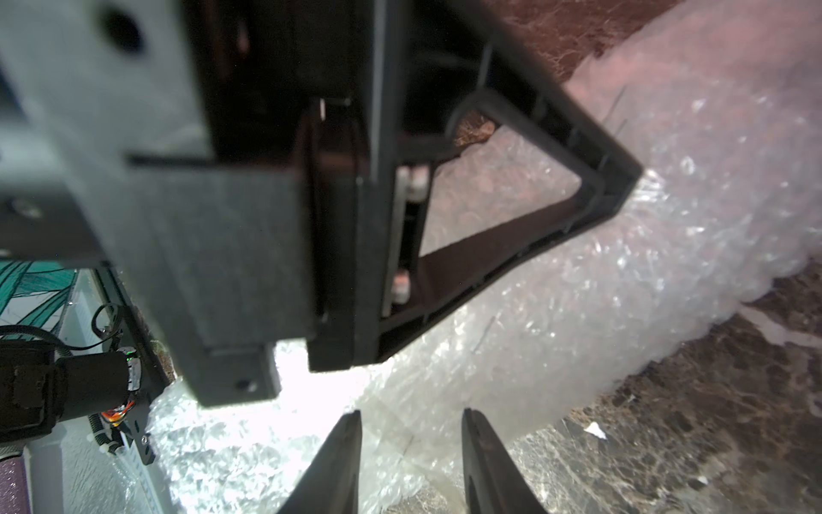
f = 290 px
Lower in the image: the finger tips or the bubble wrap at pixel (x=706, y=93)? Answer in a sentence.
In the image, the finger tips appear lower than the bubble wrap at pixel (x=706, y=93).
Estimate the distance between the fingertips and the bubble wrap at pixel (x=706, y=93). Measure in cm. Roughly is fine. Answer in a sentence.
The bubble wrap at pixel (x=706, y=93) sits 13 centimetres from the gripper's fingertips.
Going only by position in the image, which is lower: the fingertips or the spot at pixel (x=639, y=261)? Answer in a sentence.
The fingertips are lower in the image.
